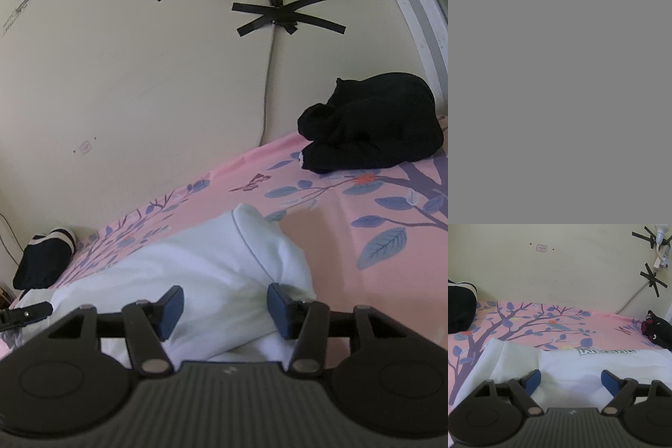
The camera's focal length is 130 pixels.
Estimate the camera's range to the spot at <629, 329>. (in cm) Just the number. 47
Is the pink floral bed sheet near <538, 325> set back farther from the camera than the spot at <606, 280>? No
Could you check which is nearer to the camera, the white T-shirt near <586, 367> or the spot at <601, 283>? white T-shirt near <586, 367>
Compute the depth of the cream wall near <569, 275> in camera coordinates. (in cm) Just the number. 42
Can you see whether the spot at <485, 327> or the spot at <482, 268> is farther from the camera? spot at <482, 268>
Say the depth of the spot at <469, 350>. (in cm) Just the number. 19
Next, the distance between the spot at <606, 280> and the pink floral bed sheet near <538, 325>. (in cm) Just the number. 32
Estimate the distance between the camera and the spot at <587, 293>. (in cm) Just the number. 46
